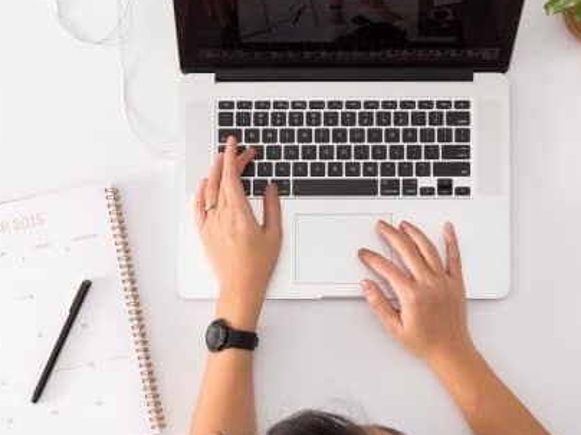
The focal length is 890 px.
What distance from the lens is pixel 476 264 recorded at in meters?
0.88

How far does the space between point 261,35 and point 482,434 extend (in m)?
0.44

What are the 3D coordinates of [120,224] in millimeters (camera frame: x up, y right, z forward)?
(-7, -173, 896)

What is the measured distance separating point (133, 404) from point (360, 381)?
0.23 m

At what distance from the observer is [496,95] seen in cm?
90

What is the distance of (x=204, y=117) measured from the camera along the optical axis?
2.94 ft

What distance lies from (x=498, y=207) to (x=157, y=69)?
1.23 ft

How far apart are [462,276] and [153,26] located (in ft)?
1.35

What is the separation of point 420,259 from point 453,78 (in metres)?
0.19

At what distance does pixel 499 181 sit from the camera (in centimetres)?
89

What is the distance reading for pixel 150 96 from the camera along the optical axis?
92cm

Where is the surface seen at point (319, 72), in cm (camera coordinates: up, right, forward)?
(15, 3, 90)

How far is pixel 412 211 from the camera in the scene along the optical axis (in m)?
0.89

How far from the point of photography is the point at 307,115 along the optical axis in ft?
2.93

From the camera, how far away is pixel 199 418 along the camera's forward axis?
853 mm

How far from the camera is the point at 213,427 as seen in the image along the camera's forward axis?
844mm

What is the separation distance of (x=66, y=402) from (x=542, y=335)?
1.56 ft

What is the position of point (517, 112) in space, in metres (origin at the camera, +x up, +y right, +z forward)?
(0.11, 0.23, 0.92)
